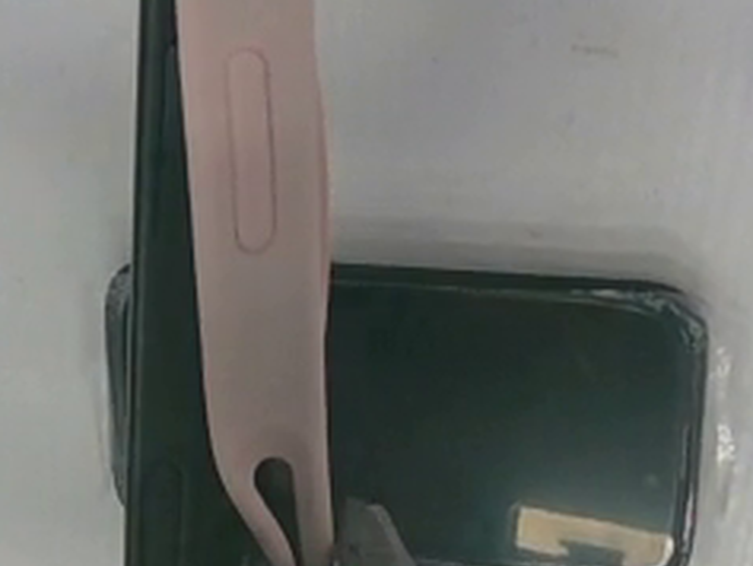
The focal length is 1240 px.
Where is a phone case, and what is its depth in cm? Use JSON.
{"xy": [246, 81], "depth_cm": 10.9}
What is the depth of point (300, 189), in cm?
11.5
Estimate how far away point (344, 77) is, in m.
0.298
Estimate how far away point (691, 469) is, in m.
0.288
